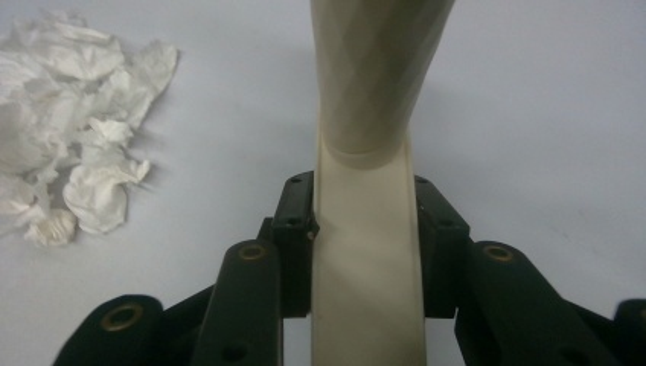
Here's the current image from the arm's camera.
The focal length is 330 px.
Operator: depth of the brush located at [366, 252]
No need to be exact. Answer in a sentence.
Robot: The depth is 3 inches.
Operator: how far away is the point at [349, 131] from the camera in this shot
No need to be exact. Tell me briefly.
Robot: 3 inches.
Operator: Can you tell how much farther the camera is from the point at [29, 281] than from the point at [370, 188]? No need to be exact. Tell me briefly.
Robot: 3 inches.
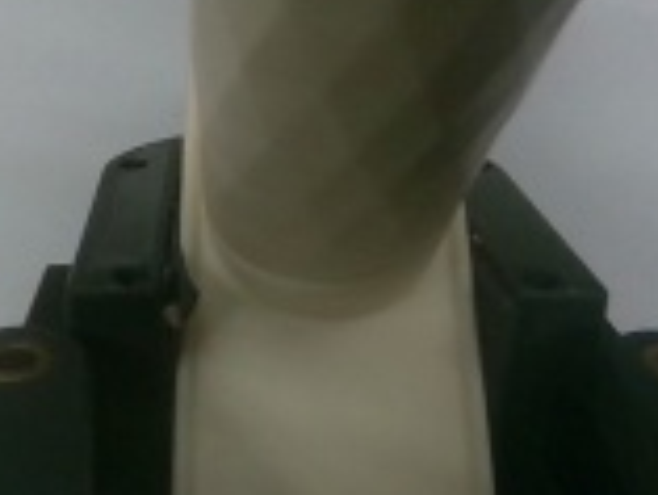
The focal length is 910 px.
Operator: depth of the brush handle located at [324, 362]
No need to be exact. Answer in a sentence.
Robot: The depth is 3 inches.
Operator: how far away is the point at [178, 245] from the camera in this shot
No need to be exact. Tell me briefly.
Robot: 3 inches.
